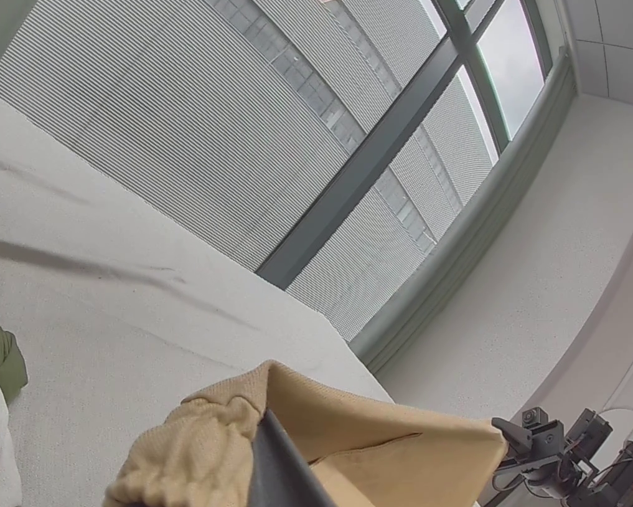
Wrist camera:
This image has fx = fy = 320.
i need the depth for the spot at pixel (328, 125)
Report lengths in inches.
It's 54in away.
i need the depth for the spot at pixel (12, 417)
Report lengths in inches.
It's 6in away.
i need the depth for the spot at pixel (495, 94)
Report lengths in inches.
It's 73in away.
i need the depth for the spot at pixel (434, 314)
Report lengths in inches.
It's 82in away.
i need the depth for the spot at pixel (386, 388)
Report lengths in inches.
It's 79in away.
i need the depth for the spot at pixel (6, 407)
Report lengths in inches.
It's 5in away.
